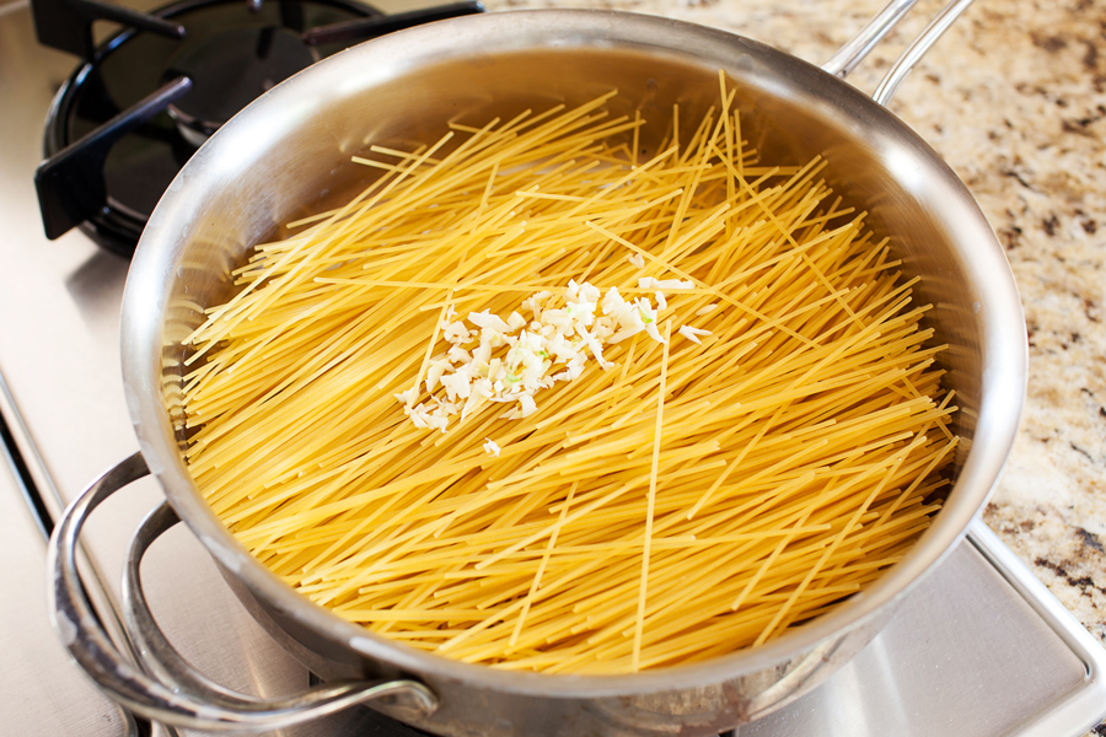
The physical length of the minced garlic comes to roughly 10.3 cm.
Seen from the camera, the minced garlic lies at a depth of 33.7 cm.
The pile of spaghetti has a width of 24.6 cm.
